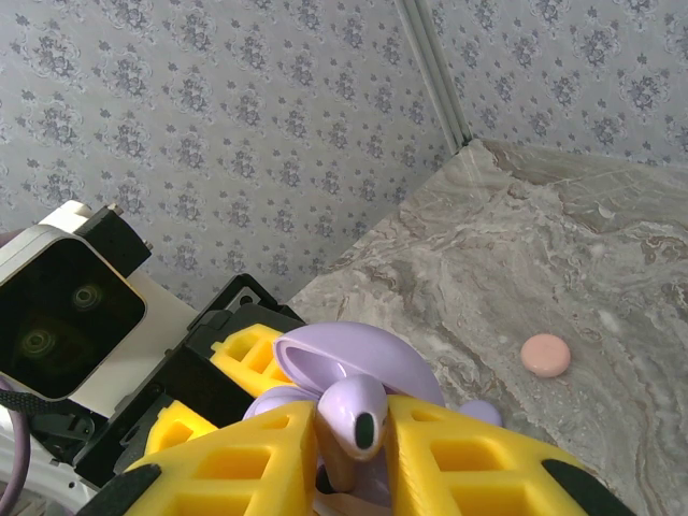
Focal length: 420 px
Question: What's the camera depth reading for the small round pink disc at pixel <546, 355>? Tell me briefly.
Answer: The small round pink disc at pixel <546, 355> sits about 44.6 cm away.

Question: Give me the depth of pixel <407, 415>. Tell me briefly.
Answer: Close to 8.0 cm.

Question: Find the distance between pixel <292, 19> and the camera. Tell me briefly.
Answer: 67.0 cm or so.

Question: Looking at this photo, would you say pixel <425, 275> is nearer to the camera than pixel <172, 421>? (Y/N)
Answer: N

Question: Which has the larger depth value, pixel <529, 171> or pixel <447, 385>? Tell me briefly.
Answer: Pixel <529, 171> is farther.

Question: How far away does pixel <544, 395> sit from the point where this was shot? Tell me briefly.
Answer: About 43.8 cm.

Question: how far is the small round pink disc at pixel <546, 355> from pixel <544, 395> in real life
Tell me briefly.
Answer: I get 4.1 cm.

